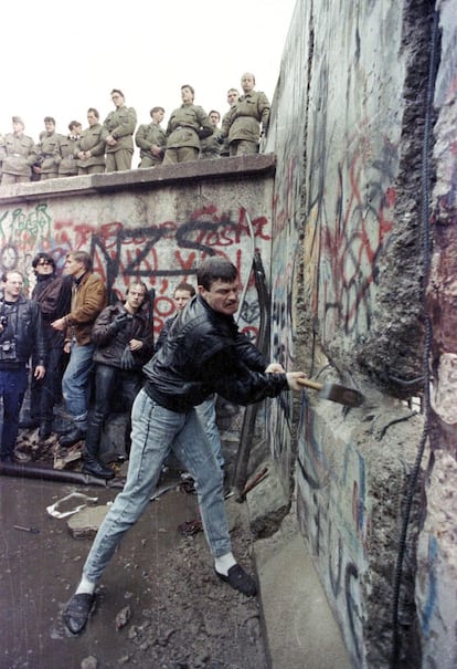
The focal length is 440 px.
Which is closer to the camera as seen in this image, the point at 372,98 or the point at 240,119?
the point at 372,98

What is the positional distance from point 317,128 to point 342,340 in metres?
1.39

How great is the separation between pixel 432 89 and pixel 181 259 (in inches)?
158

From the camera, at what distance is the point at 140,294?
449cm

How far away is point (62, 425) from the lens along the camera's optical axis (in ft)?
17.6

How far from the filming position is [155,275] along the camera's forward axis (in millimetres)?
5180

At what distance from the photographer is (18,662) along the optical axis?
215 centimetres

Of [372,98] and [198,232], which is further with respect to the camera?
[198,232]

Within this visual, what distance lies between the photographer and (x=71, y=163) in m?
8.70

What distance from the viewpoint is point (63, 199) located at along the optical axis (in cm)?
573

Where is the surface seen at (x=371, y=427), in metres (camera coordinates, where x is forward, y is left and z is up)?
(1.58, -0.52, -0.34)

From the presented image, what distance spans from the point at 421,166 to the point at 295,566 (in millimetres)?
2096

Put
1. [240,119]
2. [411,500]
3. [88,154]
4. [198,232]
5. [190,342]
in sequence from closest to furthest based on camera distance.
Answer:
[411,500] < [190,342] < [198,232] < [240,119] < [88,154]

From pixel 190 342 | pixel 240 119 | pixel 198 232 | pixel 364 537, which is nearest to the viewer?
pixel 364 537

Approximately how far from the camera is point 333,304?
208cm

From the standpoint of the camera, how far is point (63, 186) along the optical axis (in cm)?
562

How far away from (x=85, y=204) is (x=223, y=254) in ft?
6.75

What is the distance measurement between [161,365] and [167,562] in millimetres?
1525

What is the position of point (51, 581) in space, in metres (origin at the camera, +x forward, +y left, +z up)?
(2.79, 1.14, -1.58)

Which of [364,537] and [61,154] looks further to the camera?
[61,154]

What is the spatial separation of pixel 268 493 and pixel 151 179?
12.1ft

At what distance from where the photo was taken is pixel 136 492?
2.35 meters

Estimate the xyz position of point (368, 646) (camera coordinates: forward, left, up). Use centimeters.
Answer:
(140, -45, -100)
